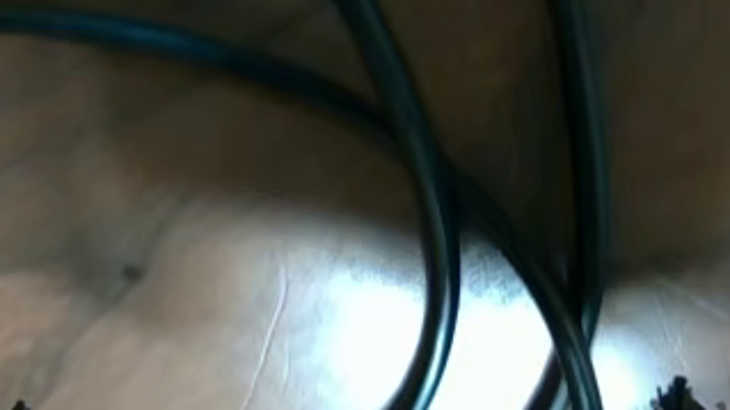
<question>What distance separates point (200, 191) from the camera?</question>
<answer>approx. 112 millimeters</answer>
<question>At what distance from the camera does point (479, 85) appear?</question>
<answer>approx. 105 millimeters</answer>
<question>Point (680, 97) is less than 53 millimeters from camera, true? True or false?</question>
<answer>false</answer>
